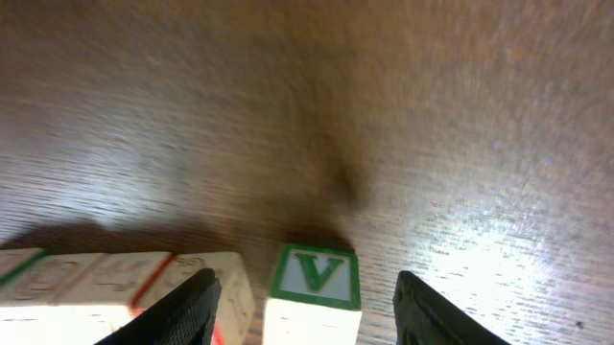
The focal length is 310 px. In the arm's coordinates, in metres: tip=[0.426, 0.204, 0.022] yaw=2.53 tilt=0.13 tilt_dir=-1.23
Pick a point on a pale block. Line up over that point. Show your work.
Pale block: pixel (312, 310)
Going straight down, the gripper lands at: (310, 248)
Gap right in the picture ≈ 0.003 m
Gap up in the picture ≈ -0.009 m
Picture right, in the arm's axes = (cos(yaw), sin(yaw)) = (cos(2.53), sin(2.53)) = (-0.819, 0.574)
Picture up, in the arm's axes = (-sin(yaw), cos(yaw)) = (-0.574, -0.819)
Move = gap right × picture right + gap up × picture up = 0.003 × (-0.819, 0.574) + (-0.009) × (-0.574, -0.819) = (0.003, 0.009) m
Goal = tip + move = (0.426, 0.204) + (0.003, 0.009) = (0.429, 0.213) m
Length of the move = √(0.003² + 0.009²) = 0.009 m
Already lined up (within 0.02 m)? 0.009 < 0.02, so yes
